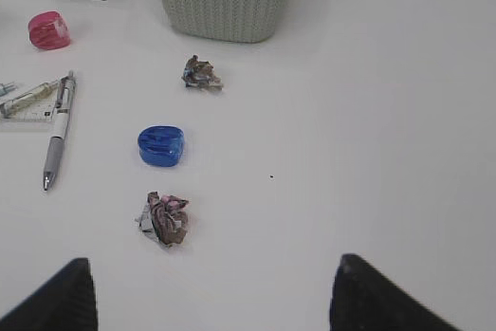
Viewed upside down, would the small paper scrap at (198, 75) look lower in the photo than the glossy blue oval pencil sharpener at (160, 142)?
yes

Sideways bump of the glossy blue oval pencil sharpener at (160, 142) with the gripper: leading edge is right or left, camera view?
left

